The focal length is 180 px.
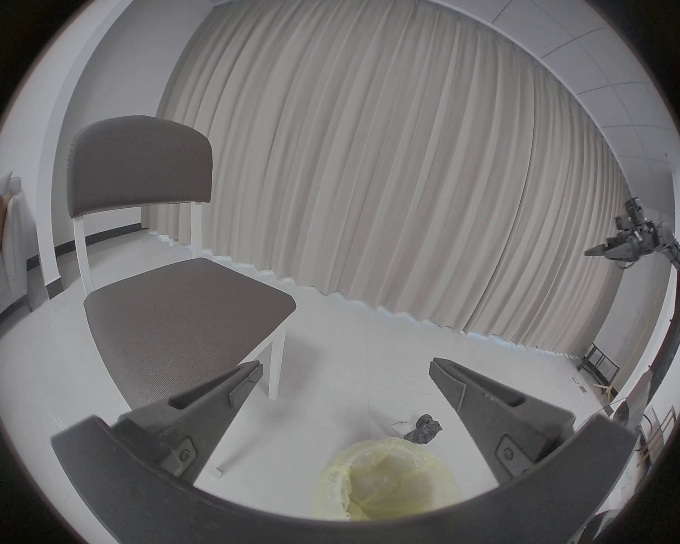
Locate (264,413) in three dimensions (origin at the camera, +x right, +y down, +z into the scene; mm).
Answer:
(-261, 488, 515)

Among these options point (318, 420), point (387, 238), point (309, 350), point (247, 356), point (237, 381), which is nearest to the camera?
point (237, 381)

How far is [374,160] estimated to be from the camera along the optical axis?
1.130m

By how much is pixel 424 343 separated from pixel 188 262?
1369 mm

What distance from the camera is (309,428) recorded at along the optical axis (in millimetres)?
513

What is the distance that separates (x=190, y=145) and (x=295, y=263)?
112.9 centimetres

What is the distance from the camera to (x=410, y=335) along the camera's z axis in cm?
123.0

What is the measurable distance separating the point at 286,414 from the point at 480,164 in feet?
5.906

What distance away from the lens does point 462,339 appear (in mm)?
1343

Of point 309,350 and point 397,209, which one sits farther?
point 397,209

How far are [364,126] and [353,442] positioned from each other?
5.474 feet

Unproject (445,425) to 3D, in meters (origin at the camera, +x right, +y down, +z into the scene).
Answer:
(0.469, 0.680, 0.597)

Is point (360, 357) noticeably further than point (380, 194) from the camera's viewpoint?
No

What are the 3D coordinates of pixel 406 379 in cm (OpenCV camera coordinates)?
(34.5, 54.8, 83.5)

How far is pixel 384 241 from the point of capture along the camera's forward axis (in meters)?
1.279

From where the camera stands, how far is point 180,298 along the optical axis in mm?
305

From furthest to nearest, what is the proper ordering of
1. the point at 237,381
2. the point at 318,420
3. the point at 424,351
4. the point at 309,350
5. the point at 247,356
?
the point at 424,351 > the point at 309,350 > the point at 318,420 > the point at 247,356 > the point at 237,381

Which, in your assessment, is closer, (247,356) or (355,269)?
(247,356)

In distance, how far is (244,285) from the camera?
432 millimetres

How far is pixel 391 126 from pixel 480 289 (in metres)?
1.399

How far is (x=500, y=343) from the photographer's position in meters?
1.428

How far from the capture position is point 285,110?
103.5 centimetres

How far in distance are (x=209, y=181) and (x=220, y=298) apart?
0.353 metres
